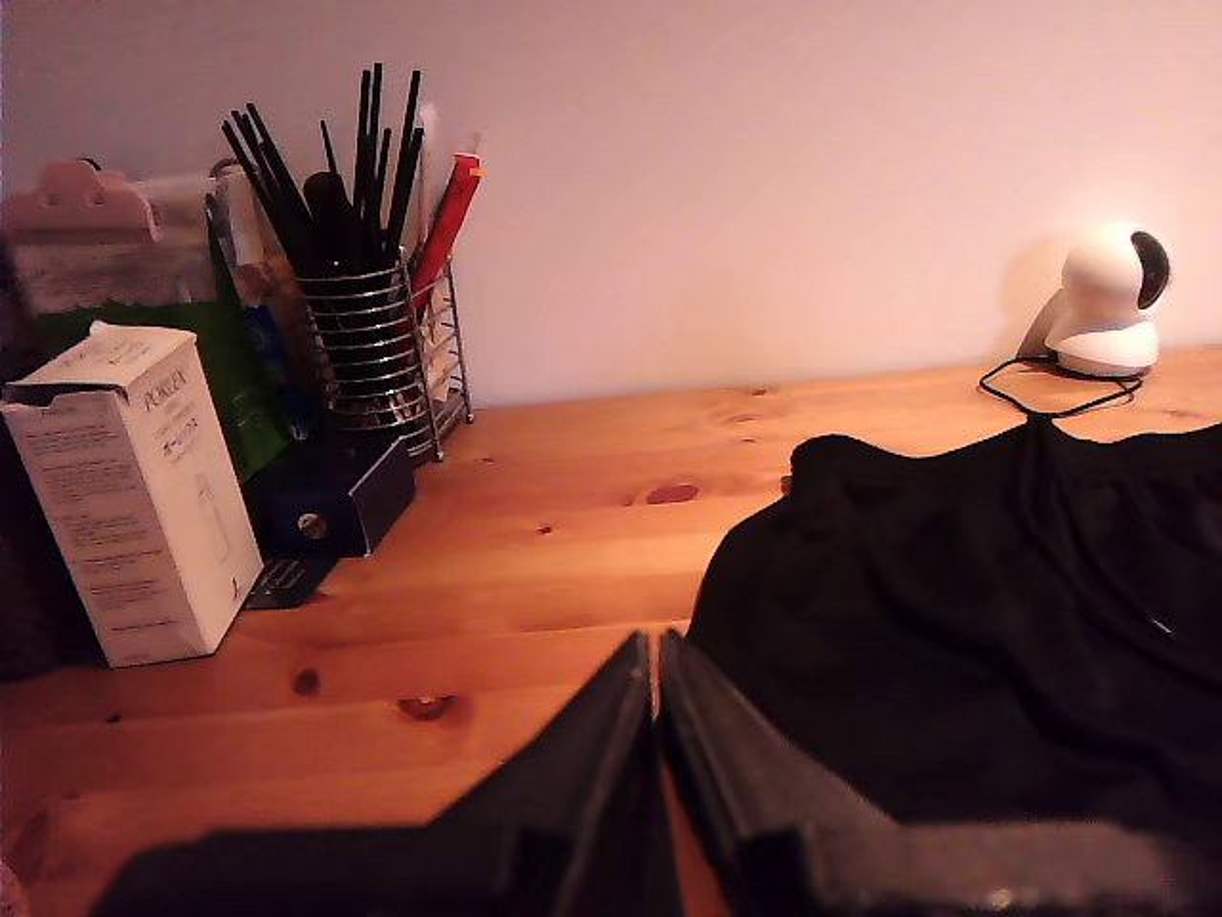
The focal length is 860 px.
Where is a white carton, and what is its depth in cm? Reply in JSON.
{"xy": [134, 497], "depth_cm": 41.7}
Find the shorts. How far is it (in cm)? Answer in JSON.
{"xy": [993, 612], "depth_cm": 40.9}
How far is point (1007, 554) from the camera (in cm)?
45.2
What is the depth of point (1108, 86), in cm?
69.3
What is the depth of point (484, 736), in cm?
36.5
